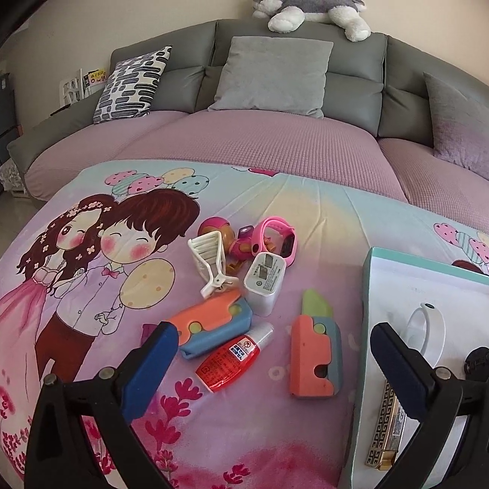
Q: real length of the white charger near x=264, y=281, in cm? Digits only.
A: 5.2
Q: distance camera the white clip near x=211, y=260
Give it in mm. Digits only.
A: 191
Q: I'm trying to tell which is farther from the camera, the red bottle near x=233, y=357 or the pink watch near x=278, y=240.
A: pink watch
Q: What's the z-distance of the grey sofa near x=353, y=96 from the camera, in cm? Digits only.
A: 69.3
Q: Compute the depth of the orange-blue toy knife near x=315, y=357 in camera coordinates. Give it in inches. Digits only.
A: 6.5
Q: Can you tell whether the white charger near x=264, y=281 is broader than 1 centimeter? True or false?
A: True
